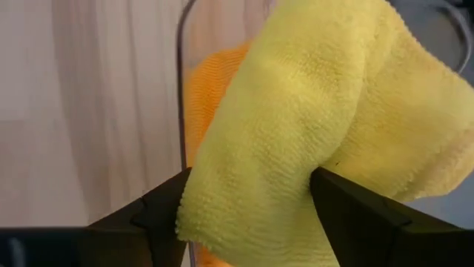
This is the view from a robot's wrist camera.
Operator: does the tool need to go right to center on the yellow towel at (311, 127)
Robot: Yes
